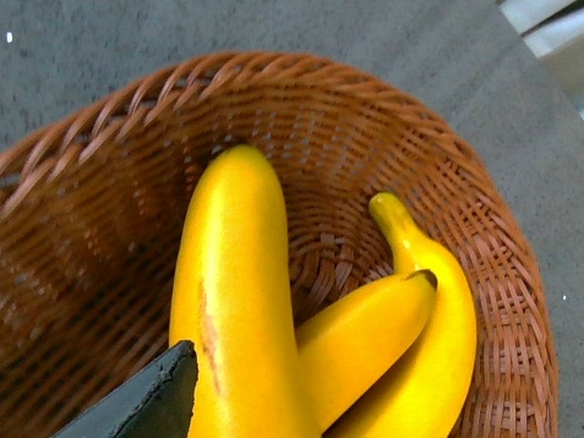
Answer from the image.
Q: tcp to the wicker basket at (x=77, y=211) along the approach axis, how far
(in mm) Reply in plain English.
A: Along the tool axis, the wicker basket sits beyond the tool tip by 63 mm.
Q: Which way is the wicker basket from the fingertips, left or right, and how far? (in mm) Reply in plain English.
A: Measured sideways from the fingers, the position of the wicker basket is 97 mm to the left.
Q: Teleop check: in the wrist view, should I jog up or down to line up with the wicker basket, and how far? (in mm) Reply in plain English.
A: According to the wrist camera, the wicker basket sits relative to the claw's center line at 3 mm up.
